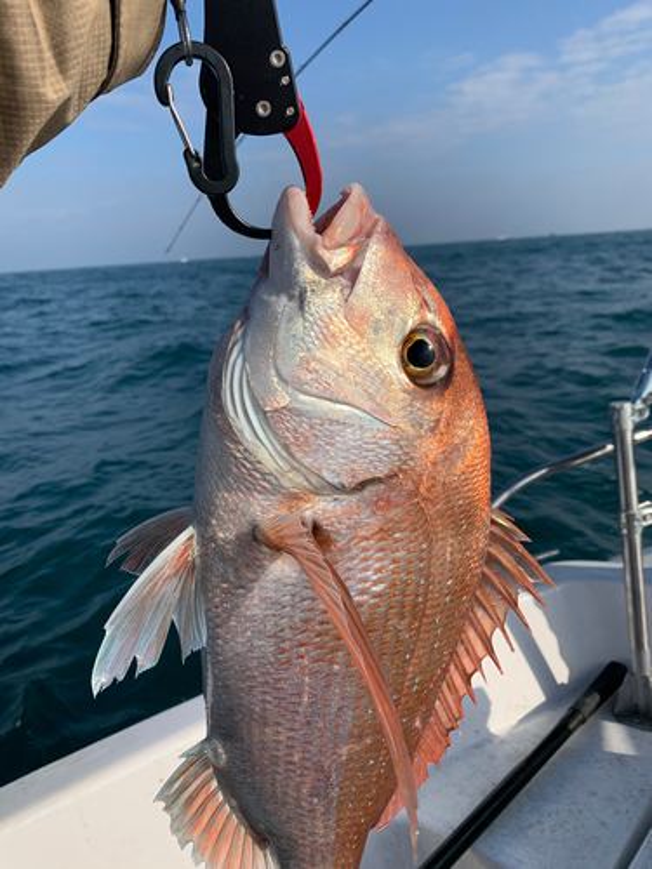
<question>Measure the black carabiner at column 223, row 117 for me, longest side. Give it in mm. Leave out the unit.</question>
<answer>85</answer>
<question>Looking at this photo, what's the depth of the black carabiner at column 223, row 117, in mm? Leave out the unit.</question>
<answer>359</answer>
